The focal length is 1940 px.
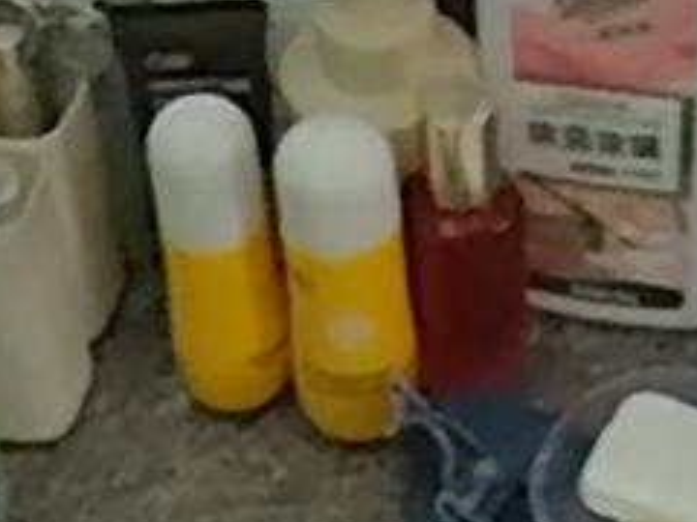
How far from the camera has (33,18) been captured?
2.470ft

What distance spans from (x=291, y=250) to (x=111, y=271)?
0.120 m

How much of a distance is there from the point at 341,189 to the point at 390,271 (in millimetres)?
51

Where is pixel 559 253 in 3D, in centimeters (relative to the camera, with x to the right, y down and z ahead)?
(8.5, -0.3, 78.2)

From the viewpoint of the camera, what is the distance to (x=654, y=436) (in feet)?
2.276

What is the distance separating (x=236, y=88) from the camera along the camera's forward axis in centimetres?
73.5

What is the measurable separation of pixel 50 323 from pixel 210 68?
0.386ft

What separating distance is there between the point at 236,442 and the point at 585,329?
151 millimetres

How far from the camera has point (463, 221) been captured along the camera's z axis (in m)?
0.715

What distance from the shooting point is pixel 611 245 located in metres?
0.774

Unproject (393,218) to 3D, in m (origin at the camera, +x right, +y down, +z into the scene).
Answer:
(0.016, -0.015, 0.692)

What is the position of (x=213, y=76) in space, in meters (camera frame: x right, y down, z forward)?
(-0.051, -0.070, 0.734)

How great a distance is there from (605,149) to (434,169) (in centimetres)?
7.9

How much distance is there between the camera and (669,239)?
76.8cm

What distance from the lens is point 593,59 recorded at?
2.348 ft

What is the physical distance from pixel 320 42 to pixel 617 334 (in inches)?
7.20

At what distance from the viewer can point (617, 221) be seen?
765 mm

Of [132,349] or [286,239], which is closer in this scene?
[286,239]

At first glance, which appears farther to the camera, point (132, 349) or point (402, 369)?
point (132, 349)

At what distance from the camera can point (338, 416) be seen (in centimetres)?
76.5
